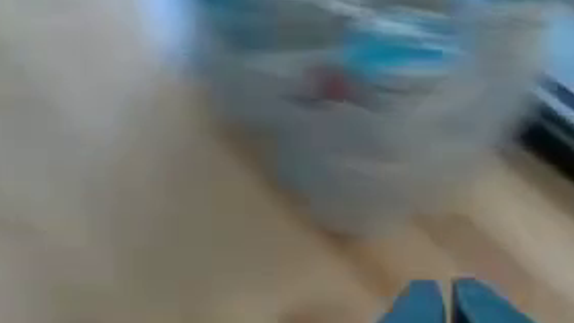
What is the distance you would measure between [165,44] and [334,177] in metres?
0.162

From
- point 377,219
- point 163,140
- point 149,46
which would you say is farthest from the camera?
point 149,46

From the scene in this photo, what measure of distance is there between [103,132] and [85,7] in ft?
0.361

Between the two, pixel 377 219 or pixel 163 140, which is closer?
pixel 377 219

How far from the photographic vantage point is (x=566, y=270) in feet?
1.000

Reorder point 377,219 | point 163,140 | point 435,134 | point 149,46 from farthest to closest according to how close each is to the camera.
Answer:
point 149,46 → point 163,140 → point 377,219 → point 435,134

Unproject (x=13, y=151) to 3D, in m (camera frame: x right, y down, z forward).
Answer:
(-0.124, -0.004, 0.330)

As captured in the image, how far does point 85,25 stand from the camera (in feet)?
1.328

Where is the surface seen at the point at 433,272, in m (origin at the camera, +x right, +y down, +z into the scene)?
(0.067, 0.051, 0.298)

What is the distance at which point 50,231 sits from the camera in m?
0.298

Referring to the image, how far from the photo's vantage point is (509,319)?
8.1 centimetres

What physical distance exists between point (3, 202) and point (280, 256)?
121 millimetres

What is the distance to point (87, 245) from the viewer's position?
294 mm

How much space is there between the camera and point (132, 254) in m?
0.293

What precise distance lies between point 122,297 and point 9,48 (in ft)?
0.575

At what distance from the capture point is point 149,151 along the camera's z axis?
33.8 centimetres

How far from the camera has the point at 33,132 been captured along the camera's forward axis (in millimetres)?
340

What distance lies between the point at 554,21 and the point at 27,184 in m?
0.247

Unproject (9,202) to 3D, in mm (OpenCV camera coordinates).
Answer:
(-118, 18, 308)

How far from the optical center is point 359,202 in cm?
29.0

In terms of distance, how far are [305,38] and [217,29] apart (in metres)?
0.042

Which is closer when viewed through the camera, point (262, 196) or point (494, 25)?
point (494, 25)

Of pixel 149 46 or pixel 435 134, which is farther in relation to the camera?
pixel 149 46
